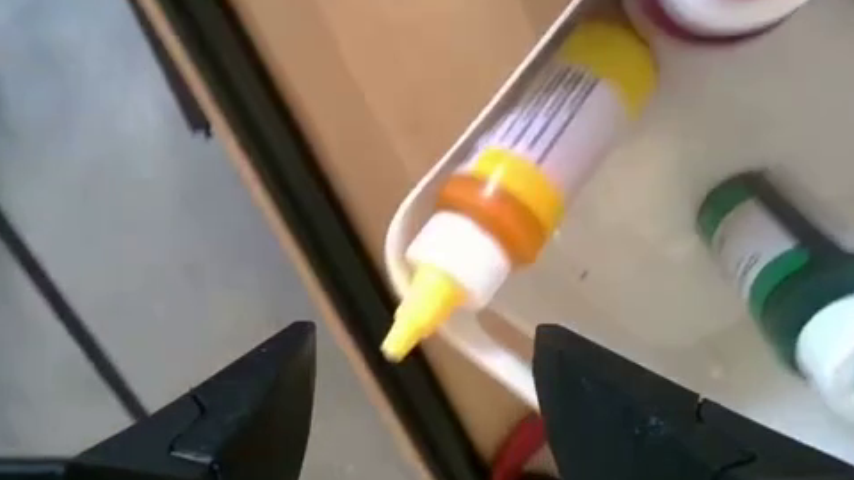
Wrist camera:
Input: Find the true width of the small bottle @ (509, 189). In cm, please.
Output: 3.0 centimeters
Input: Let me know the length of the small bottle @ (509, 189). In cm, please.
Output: 12.2 centimeters
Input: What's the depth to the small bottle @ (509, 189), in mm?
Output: 152 millimeters
